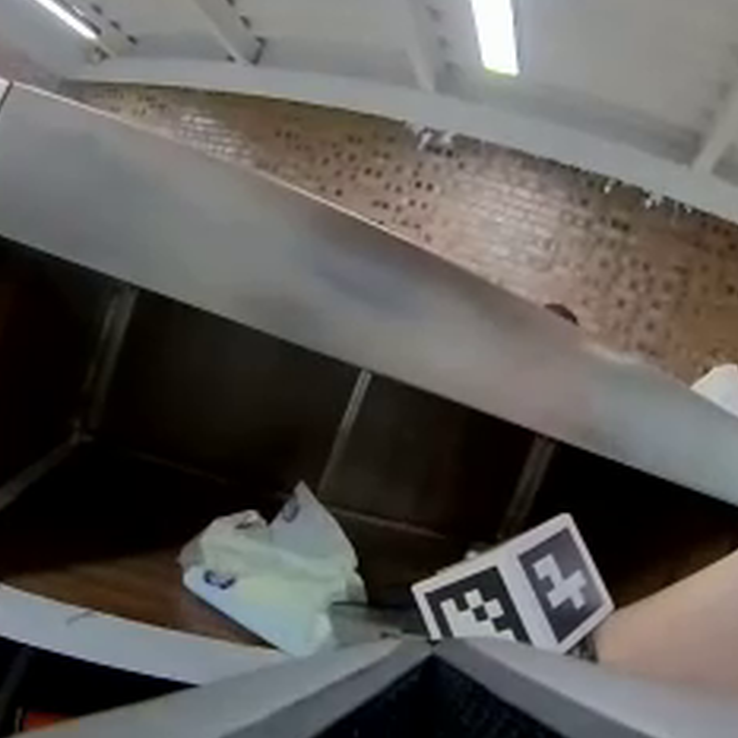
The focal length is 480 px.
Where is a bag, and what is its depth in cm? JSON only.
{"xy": [267, 568], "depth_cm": 37.3}
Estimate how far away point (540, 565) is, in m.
0.234
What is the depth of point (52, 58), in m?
2.869
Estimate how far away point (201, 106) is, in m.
2.894
